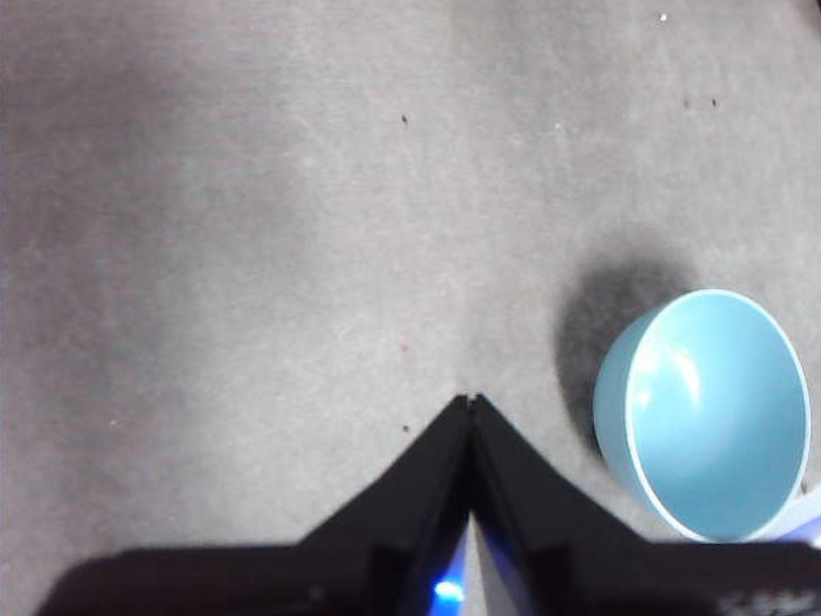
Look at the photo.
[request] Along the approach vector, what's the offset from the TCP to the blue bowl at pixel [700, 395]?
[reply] Around 0.225 m to go.
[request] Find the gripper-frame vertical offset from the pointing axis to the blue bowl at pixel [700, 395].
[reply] The gripper should go 0.120 m down.
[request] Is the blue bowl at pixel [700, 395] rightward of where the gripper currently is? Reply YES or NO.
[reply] YES
